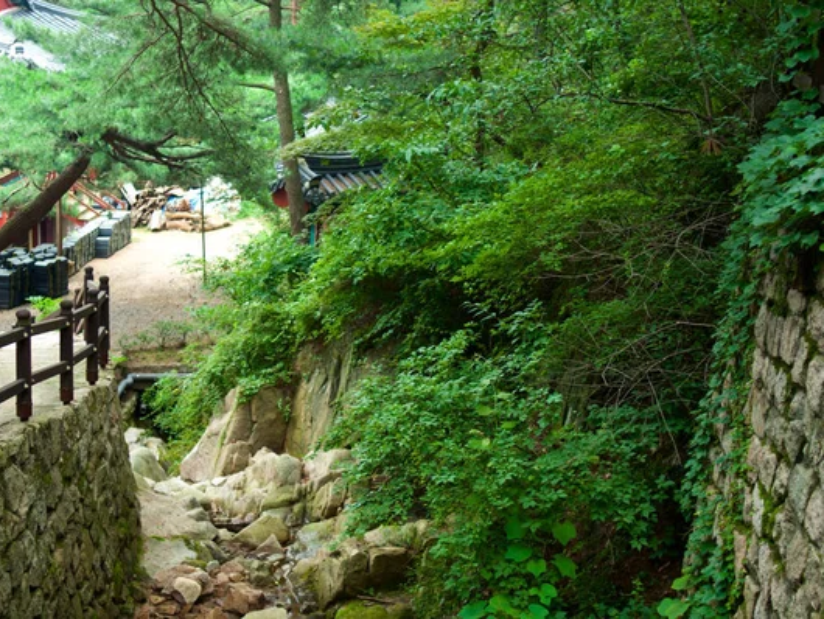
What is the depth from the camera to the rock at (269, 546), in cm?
1017.2
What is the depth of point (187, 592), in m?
8.74
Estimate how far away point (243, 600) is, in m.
8.72
